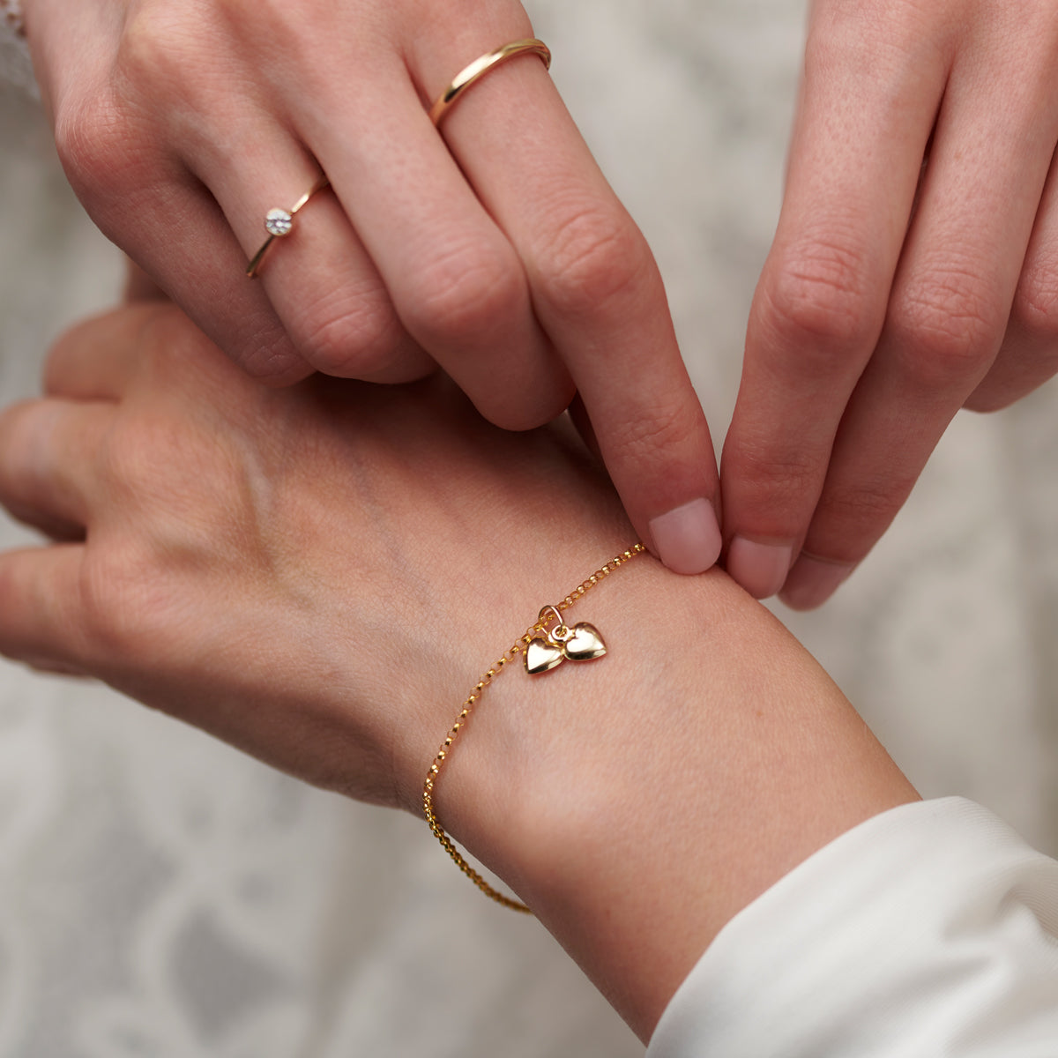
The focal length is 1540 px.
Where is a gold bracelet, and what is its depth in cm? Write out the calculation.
Pixel: (536, 661)
Edge pixels: (444, 848), (635, 544)
Size in pixels = sqrt((635 - 444)^2 + (848 - 544)^2) = 359 px
True size ≈ 5.0 cm
Depth = focal length * true size / size in pixels = 1540 * 5.0 / 359 = 21.4 cm
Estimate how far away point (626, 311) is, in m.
0.20
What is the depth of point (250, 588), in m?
0.23
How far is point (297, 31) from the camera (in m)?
0.20
